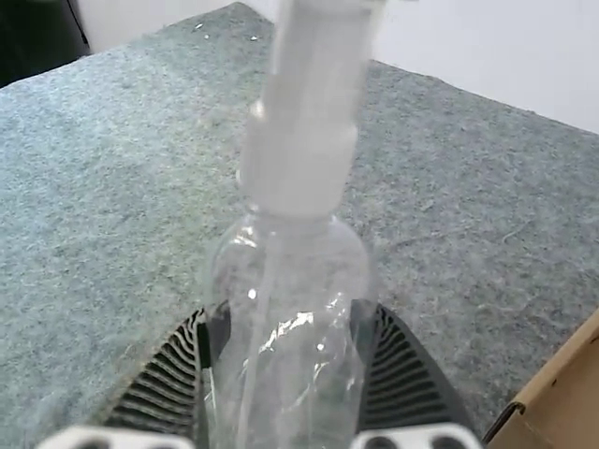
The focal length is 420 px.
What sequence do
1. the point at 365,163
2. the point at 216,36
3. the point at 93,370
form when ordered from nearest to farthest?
1. the point at 93,370
2. the point at 365,163
3. the point at 216,36

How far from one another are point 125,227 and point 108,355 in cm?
9.8

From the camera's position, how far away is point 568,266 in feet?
0.874

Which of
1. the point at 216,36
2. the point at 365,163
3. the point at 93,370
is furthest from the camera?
the point at 216,36

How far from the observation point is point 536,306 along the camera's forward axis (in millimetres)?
250

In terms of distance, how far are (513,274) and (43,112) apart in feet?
1.427

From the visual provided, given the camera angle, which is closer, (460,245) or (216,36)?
(460,245)

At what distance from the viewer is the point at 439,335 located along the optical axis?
0.245 meters

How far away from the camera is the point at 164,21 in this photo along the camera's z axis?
0.618 m

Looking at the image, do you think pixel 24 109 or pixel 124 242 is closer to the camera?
pixel 124 242

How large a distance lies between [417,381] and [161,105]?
15.48 inches

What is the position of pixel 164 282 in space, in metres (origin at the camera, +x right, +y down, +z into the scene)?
(-0.086, 0.041, 0.280)

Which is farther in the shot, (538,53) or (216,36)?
(216,36)

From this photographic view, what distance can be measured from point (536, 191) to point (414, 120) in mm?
119

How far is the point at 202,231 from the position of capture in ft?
1.007

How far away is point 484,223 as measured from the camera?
29.4cm

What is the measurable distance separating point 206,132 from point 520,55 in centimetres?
29.0

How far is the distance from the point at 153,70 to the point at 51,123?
12.2cm

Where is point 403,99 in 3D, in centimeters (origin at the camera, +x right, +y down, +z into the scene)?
(10.2, -11.4, 40.2)

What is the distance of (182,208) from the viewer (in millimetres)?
323

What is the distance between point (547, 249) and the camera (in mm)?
276

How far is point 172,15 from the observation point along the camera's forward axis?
0.604m

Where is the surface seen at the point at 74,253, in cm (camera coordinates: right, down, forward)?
(-15.4, 2.2, 29.7)
